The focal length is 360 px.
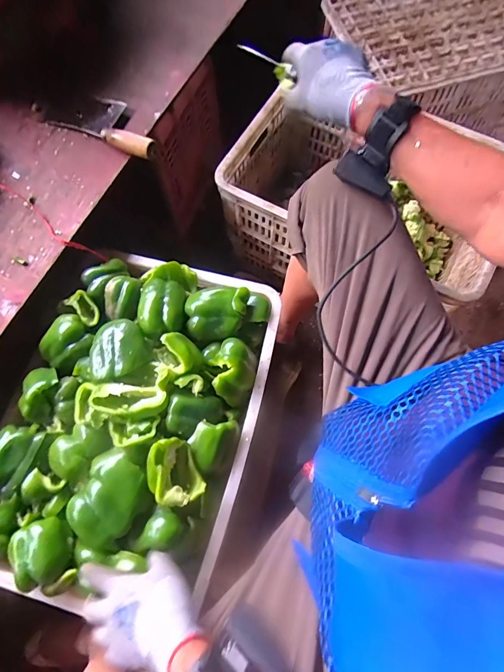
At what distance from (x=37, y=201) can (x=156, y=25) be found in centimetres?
45.1

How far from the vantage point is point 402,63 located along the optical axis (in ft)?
2.581

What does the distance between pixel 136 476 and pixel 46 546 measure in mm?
139

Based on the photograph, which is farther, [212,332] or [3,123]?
[3,123]

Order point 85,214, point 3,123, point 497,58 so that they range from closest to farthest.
1. point 85,214
2. point 3,123
3. point 497,58

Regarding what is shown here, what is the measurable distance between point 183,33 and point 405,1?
591mm

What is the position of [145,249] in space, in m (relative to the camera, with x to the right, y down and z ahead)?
(-0.285, -0.231, 0.952)

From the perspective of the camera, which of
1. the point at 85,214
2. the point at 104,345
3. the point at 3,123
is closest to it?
the point at 104,345

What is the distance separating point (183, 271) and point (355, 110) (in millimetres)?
336

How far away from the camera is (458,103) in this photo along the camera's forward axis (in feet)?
2.690

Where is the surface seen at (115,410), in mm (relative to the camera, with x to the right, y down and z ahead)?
(-185, 101, 484)

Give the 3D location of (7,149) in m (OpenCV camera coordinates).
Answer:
(-0.427, -0.326, 0.622)

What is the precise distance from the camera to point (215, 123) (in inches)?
35.46

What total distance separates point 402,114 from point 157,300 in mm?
387

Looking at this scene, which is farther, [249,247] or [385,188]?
[249,247]

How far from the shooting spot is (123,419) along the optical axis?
0.493 metres

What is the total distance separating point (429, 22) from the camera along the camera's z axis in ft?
2.743

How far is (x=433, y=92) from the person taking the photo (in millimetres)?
780

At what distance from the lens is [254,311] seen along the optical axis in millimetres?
571

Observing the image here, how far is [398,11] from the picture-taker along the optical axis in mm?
862

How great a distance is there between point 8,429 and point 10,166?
442 millimetres

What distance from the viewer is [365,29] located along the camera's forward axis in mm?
807
